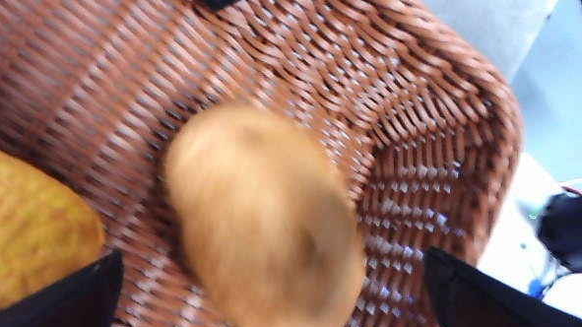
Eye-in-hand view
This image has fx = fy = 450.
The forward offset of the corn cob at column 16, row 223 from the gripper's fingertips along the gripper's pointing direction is 32 millimetres.
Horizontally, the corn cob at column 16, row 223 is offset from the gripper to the left.
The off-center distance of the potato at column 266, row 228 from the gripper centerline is 3 millimetres to the left.
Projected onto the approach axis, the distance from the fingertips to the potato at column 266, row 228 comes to 54 millimetres.
